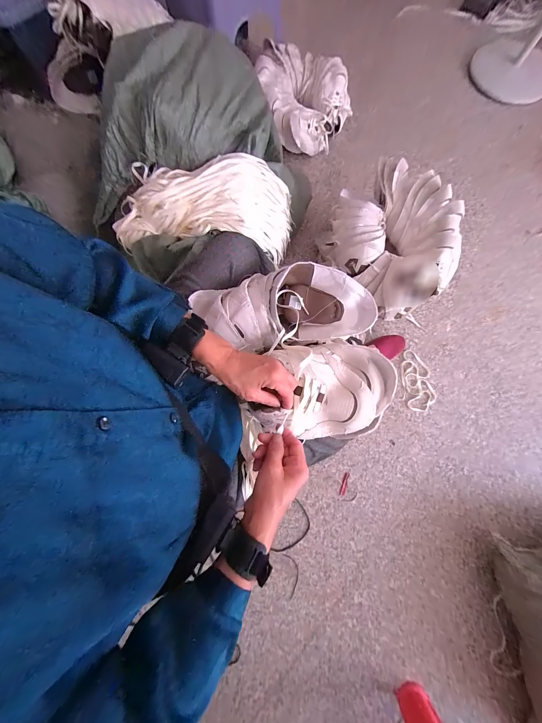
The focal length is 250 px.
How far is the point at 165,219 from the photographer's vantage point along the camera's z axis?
65.1cm

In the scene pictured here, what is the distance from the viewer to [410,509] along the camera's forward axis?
0.80m

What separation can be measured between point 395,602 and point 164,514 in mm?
919

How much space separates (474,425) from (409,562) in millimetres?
503

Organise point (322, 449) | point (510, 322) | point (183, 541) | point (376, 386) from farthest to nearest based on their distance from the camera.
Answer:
point (510, 322) > point (322, 449) > point (376, 386) > point (183, 541)

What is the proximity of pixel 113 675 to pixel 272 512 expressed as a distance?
17.6cm

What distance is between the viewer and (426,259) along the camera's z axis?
0.71 metres

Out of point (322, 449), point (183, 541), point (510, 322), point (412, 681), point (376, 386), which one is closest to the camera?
point (183, 541)

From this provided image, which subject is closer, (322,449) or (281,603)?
(322,449)

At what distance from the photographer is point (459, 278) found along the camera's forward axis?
37.99 inches

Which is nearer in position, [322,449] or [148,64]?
[322,449]

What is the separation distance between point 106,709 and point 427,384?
999 mm

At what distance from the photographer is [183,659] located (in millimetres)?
220

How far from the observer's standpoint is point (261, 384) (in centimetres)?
34.3

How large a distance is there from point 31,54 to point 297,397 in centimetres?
156.7

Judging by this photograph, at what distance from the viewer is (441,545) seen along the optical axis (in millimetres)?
795

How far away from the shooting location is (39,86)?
3.143ft

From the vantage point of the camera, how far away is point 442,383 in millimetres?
887

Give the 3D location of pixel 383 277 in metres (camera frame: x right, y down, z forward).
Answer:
(0.331, -0.248, 0.724)

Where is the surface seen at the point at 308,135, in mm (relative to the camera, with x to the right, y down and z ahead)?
(149, -898, 974)

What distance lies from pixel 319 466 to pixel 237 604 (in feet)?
2.03

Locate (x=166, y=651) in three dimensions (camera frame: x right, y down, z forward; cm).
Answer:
(-9.4, 26.1, 22.1)
